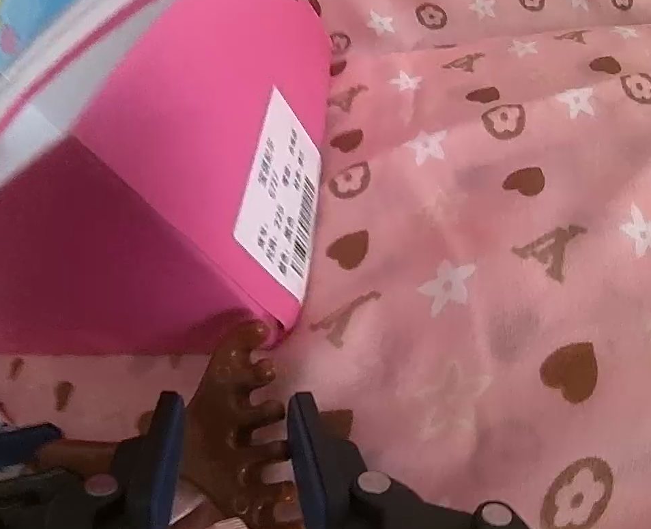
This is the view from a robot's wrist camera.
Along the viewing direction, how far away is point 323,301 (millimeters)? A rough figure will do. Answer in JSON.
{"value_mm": 158}
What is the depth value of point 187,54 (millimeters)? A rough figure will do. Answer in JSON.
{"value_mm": 113}
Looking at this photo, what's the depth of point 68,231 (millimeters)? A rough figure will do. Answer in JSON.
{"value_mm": 102}
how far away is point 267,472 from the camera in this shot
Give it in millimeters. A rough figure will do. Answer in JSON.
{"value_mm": 114}
